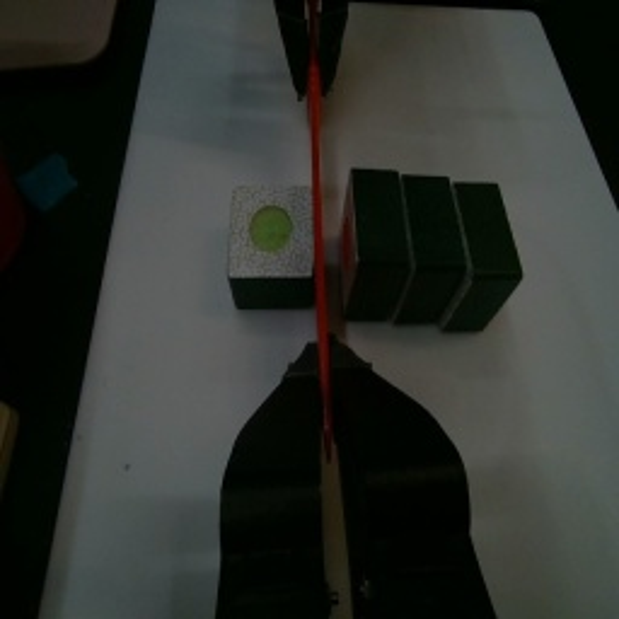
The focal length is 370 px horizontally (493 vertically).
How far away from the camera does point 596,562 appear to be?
13.8 cm

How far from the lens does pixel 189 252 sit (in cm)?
17.4

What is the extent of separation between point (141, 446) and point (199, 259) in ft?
0.215

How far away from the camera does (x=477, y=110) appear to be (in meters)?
0.218

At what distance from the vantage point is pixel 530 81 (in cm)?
22.9

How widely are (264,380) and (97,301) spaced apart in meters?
0.079

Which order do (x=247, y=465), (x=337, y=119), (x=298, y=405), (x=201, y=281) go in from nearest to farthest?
(x=247, y=465) < (x=298, y=405) < (x=201, y=281) < (x=337, y=119)

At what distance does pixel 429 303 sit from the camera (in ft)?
0.490

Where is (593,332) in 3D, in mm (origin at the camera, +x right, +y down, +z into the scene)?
(132, 8, 172)

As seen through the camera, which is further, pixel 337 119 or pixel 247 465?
pixel 337 119

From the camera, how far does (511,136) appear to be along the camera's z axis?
212mm

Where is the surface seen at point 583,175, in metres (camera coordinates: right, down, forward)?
(0.152, -0.057, 0.205)

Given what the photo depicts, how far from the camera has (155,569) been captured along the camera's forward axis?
12.9 cm

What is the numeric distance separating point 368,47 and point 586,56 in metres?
0.144

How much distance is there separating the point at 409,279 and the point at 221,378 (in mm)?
81

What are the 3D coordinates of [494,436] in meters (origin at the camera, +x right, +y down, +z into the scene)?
(0.075, 0.039, 0.152)

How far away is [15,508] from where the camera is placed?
0.437 ft

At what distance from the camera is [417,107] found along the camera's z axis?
0.216 meters

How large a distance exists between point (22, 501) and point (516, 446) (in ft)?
0.621

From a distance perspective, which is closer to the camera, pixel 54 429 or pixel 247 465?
pixel 247 465

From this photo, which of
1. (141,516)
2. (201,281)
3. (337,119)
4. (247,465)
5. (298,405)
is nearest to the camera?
(247,465)

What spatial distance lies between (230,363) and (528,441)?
0.125m
